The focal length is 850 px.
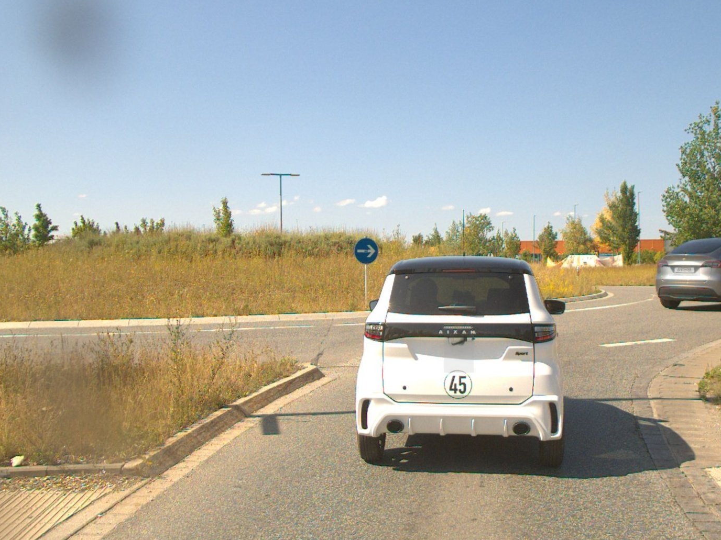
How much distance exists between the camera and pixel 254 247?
2515 cm

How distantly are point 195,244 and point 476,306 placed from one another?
20120 mm

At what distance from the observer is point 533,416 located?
5768 millimetres

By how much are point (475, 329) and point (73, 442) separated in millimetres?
3107

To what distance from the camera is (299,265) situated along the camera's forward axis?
23.5 m

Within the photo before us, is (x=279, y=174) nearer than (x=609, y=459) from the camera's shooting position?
No

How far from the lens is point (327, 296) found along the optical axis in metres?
18.6

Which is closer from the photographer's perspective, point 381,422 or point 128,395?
point 381,422

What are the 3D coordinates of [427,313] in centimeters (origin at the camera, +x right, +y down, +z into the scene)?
(47, 29, 595)

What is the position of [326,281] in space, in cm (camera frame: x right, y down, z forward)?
(-86, 28, 2150)

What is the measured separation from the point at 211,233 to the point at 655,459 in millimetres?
20451

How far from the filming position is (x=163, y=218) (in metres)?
30.9

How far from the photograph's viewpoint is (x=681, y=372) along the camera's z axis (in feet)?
32.6

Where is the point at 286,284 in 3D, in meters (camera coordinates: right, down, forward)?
(-1.88, 0.34, 21.57)

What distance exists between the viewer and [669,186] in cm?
5729

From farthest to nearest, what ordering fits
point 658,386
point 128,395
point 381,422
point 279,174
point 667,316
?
point 279,174 → point 667,316 → point 658,386 → point 128,395 → point 381,422

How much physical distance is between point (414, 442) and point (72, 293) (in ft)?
52.7

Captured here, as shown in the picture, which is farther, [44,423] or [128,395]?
[128,395]

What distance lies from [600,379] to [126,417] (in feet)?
17.8

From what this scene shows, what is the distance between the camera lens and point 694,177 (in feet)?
186

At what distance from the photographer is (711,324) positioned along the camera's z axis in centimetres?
1521

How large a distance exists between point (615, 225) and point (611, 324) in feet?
190

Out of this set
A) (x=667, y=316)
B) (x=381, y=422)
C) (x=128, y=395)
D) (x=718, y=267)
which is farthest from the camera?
(x=718, y=267)
